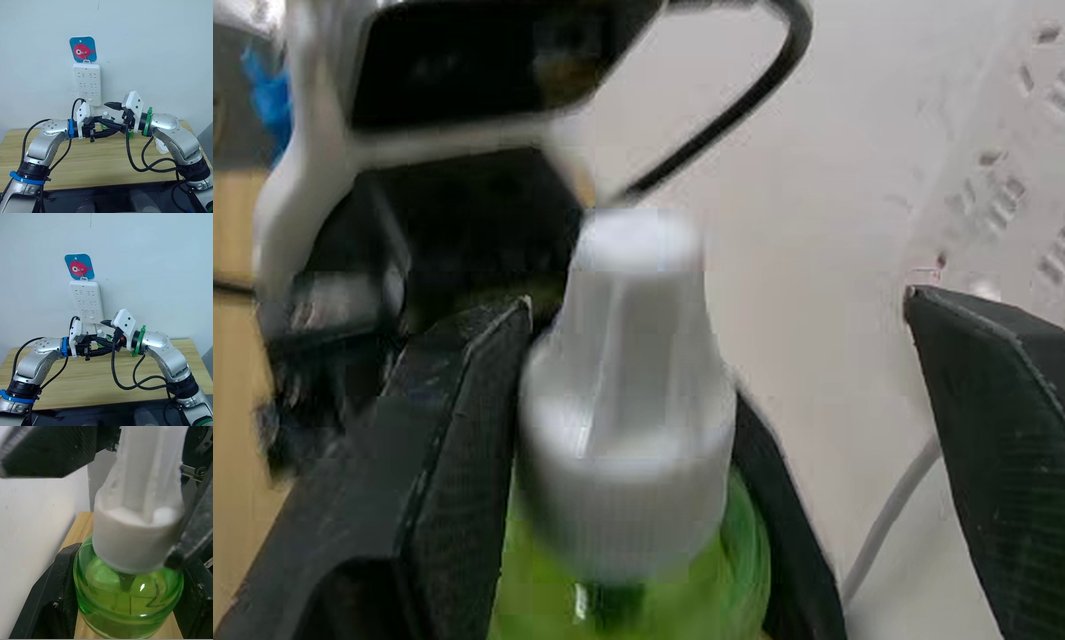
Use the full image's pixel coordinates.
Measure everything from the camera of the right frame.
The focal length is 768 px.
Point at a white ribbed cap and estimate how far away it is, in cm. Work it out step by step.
Pixel: (620, 359)
Opposite edges: (519, 389), (735, 404)
Span in pixels = √((735 - 519)² + (404 - 389)²) = 217 px
True span ≈ 2.5 cm
Distance = focal length × true span / span in pixels = 768 × 2.5 / 217 = 8.8 cm
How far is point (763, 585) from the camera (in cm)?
10.5
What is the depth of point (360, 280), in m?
0.138
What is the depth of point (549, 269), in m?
0.137
